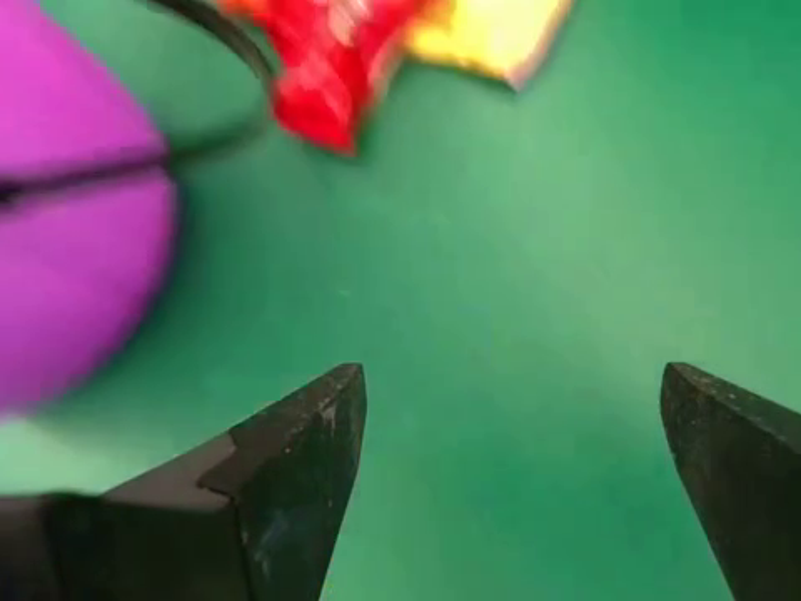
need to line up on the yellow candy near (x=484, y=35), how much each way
left 0.4 centimeters, up 7.6 centimeters
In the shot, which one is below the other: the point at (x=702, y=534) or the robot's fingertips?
the point at (x=702, y=534)
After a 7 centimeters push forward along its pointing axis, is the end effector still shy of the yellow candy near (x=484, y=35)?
yes
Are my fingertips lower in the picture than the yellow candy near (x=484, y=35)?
yes
